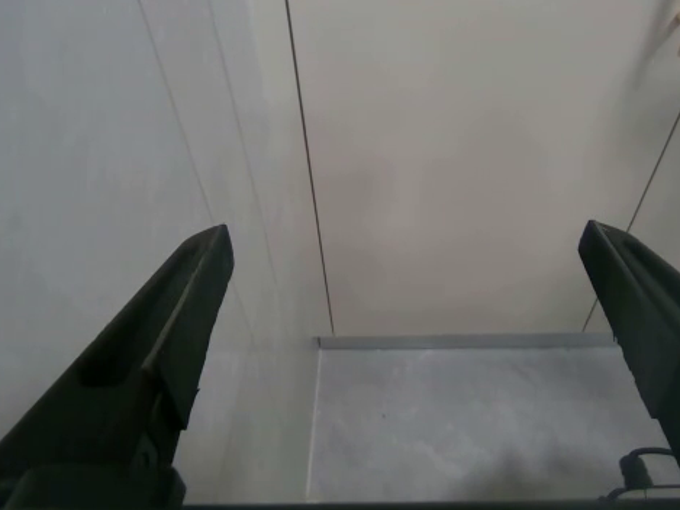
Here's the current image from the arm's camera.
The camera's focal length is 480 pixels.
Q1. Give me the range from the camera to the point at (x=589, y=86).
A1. 42.0 cm.

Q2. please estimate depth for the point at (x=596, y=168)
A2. 48.0 cm.

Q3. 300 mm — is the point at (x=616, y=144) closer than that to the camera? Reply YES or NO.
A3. NO.

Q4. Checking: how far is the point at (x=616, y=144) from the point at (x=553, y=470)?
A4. 45.9 cm.

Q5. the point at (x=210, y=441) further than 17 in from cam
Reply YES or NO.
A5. NO.

